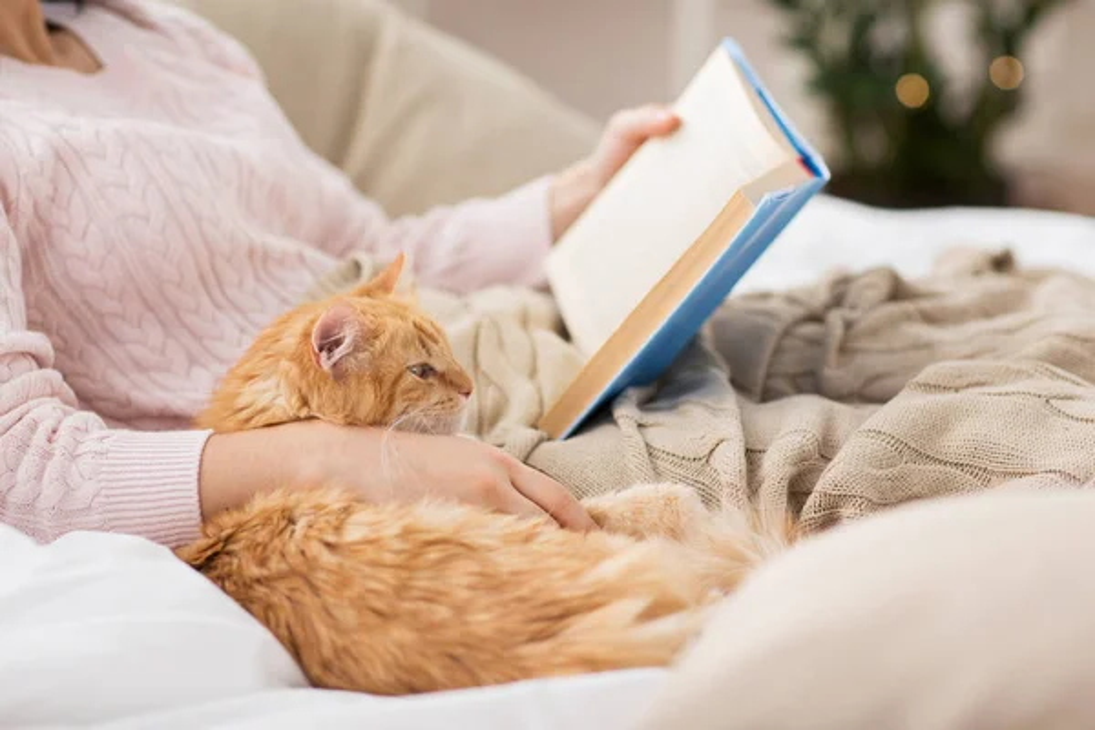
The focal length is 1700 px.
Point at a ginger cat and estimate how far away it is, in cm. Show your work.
Location: (446, 553)
Edges: (199, 422), (687, 636)
Size in the image = sqrt((687 - 199)^2 + (636 - 422)^2) = 533 px
Actual size ≈ 23.8 cm
Depth = focal length * actual size / size in the image = 1700 * 23.8 / 533 = 75.9 cm
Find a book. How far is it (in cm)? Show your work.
Location: (677, 232)
Edges: (542, 429), (769, 93)
Size in the image = sqrt((769 - 542)^2 + (429 - 93)^2) = 405 px
Actual size ≈ 23.2 cm
Depth = focal length * actual size / size in the image = 1700 * 23.2 / 405 = 97.4 cm
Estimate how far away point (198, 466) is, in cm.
83.4
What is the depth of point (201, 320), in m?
1.015
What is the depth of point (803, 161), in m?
0.918
